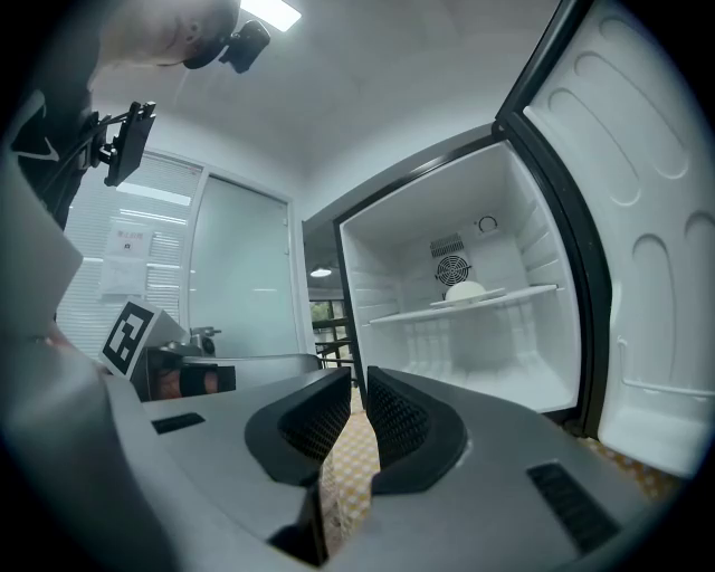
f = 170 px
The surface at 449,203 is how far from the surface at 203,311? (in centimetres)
The distance is about 145 cm.
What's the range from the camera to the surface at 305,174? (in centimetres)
Approximately 199 cm.
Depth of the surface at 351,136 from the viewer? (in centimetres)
About 157 cm.
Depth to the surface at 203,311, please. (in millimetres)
Roughly 937 mm.
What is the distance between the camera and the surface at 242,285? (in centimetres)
Looks like 121 cm.
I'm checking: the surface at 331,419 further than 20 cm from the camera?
no
